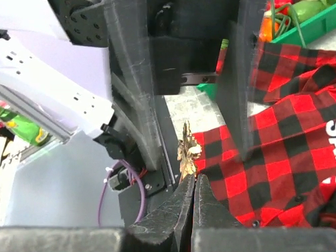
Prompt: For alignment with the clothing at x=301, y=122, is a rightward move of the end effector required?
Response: Yes

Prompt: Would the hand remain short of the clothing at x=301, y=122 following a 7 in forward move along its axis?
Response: Yes

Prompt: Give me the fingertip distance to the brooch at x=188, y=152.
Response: Around 0.6 in

